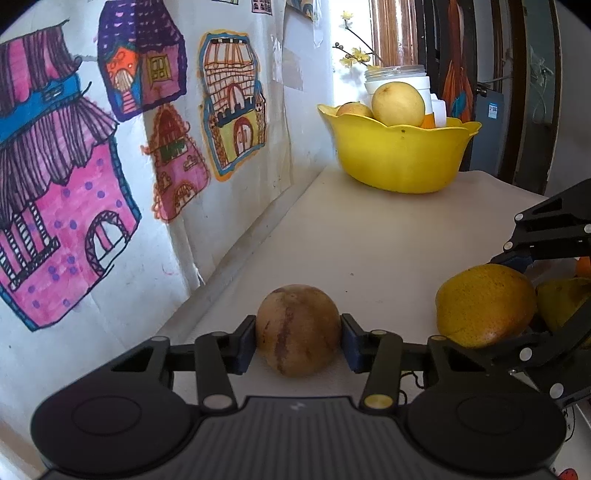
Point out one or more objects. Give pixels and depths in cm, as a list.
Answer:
- yellow bowl (398, 154): 26.6 cm
- round brown fruit (299, 330): 12.6 cm
- white counter (369, 239): 24.7 cm
- mango (485, 304): 12.0 cm

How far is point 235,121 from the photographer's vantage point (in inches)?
6.58

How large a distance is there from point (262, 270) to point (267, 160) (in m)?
0.10

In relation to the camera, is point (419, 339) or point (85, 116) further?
point (419, 339)

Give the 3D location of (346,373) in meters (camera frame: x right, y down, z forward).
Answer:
(0.027, 0.065, 0.142)

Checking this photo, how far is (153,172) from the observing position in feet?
0.36

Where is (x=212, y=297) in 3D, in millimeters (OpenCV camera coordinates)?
(-60, 29, 187)

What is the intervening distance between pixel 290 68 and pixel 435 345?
28.5cm

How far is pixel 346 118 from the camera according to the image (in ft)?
0.89

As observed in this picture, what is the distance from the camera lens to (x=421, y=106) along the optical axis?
0.734 feet

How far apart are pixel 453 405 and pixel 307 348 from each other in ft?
0.27

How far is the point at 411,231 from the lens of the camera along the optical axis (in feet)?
0.84

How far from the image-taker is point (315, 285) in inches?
7.93

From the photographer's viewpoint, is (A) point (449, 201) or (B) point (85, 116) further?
(A) point (449, 201)

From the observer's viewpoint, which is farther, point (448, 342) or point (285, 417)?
point (448, 342)

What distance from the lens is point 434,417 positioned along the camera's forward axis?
4.7 centimetres

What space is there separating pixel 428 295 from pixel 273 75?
0.735ft

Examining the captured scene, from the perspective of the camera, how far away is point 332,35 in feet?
1.00
